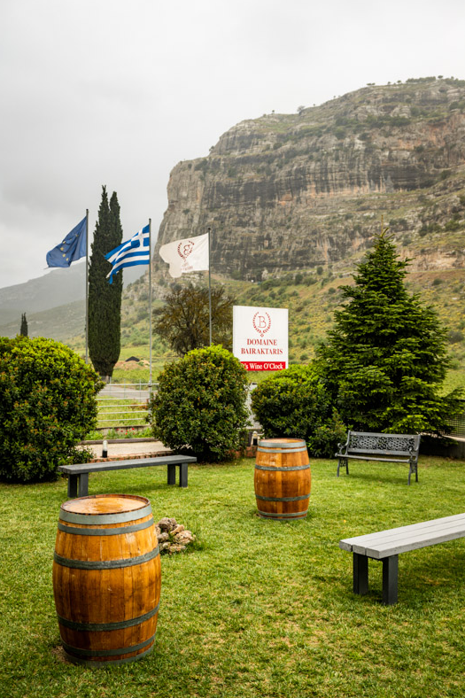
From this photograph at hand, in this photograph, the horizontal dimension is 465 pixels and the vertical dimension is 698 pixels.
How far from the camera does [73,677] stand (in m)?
3.04

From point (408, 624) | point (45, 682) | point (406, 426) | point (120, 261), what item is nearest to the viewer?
point (45, 682)

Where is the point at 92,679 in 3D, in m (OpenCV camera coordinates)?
(-0.81, 1.91, 3.03)

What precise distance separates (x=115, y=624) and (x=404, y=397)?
34.2 feet

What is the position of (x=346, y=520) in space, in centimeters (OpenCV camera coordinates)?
(142, 213, 654)

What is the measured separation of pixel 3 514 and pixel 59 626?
4060mm

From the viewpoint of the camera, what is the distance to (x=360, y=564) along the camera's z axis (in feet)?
14.1

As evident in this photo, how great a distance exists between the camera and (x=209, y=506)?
23.6 feet

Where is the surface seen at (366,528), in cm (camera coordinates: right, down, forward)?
(156, 210, 615)

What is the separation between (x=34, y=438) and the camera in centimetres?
863

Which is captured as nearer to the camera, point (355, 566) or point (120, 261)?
point (355, 566)

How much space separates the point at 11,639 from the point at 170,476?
5391 mm

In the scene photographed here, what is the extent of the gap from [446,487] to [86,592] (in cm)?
746

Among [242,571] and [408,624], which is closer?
[408,624]

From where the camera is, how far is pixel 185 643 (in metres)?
3.49

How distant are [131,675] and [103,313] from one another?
115ft

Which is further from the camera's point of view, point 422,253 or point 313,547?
point 422,253

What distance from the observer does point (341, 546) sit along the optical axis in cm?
428

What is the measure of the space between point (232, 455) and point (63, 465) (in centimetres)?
417

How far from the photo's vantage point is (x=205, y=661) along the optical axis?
3258mm

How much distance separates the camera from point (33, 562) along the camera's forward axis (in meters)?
4.94

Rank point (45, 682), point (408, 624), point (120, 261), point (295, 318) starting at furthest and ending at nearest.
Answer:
point (295, 318) > point (120, 261) > point (408, 624) > point (45, 682)

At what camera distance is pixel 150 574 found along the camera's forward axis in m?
3.16
